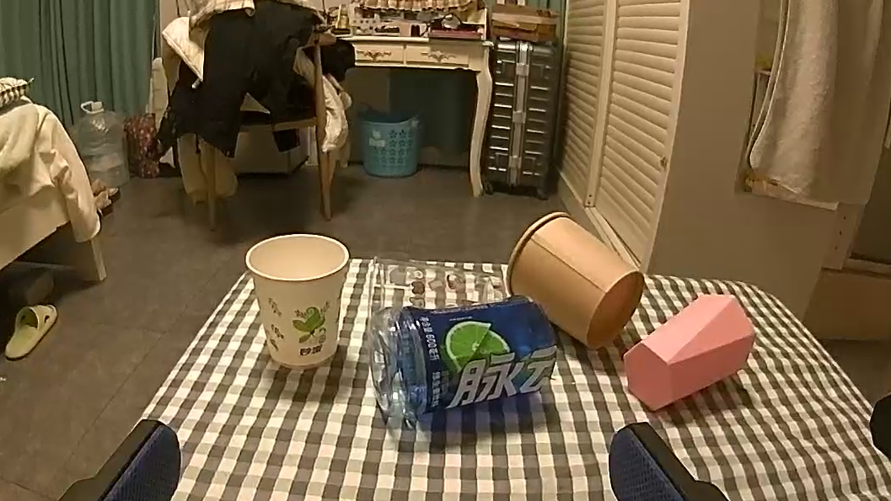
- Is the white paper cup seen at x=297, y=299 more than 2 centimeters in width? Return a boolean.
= true
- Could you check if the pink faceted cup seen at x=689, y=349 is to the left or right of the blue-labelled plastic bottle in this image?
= right
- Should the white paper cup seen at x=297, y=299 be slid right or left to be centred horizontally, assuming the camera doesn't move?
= right
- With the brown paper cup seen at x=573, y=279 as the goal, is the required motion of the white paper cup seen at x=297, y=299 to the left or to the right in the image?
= right
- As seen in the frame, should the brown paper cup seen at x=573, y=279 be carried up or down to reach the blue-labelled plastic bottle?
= down
